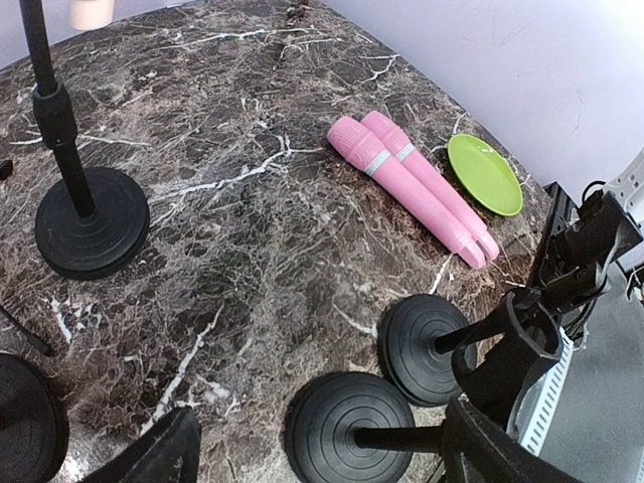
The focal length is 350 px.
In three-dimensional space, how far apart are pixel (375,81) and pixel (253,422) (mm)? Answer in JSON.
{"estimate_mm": 508}

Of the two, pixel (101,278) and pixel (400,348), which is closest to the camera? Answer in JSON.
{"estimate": "pixel (101,278)"}

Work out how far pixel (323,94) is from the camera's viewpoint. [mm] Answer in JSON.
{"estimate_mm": 450}

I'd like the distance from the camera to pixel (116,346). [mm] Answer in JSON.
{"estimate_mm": 228}

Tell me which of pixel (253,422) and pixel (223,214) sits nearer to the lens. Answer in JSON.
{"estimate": "pixel (253,422)"}

